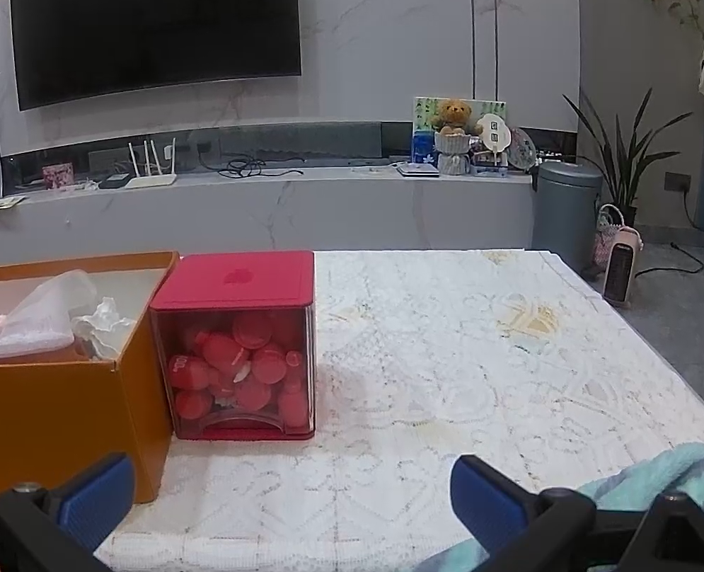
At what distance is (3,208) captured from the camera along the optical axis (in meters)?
1.76

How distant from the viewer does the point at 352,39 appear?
188.6 cm

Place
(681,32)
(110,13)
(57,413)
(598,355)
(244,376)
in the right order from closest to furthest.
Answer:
1. (57,413)
2. (244,376)
3. (598,355)
4. (110,13)
5. (681,32)

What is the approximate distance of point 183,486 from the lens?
1.135ft

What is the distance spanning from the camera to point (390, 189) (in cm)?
187.4

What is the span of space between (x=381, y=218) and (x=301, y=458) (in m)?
1.58

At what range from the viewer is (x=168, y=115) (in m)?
1.95

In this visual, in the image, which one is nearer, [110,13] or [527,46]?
[110,13]

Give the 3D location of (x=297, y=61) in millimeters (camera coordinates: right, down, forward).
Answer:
(-183, -829, 1825)

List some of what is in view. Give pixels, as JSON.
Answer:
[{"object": "lace tablecloth", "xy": [480, 366]}]

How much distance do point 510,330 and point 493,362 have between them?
0.08m

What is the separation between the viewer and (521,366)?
1.656 ft

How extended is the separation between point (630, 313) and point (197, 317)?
61.81 inches

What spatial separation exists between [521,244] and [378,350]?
1588 millimetres

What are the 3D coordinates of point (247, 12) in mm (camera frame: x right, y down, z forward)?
(-354, -1006, 1730)

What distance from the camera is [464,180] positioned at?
1.87 m

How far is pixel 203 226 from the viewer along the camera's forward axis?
1.88 metres

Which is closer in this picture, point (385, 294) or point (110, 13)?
point (385, 294)
